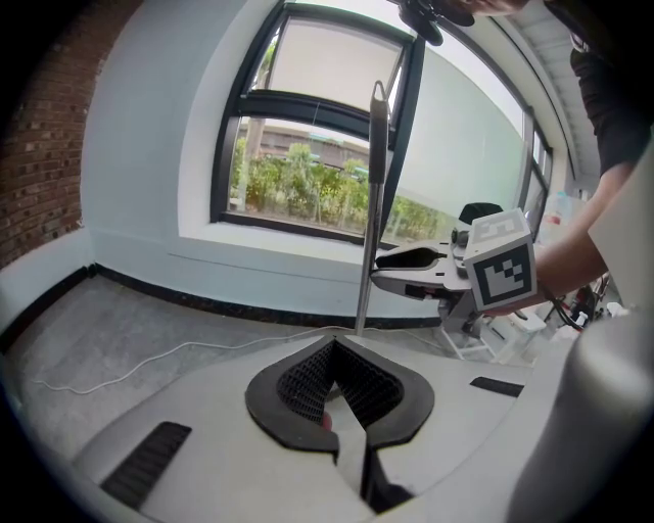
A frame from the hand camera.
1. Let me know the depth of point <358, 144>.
74.0 centimeters
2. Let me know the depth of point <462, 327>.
15.3 centimeters
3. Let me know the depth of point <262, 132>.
65.2 centimeters
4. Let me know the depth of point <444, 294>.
15.1 centimeters
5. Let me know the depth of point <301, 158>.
74.5 centimeters
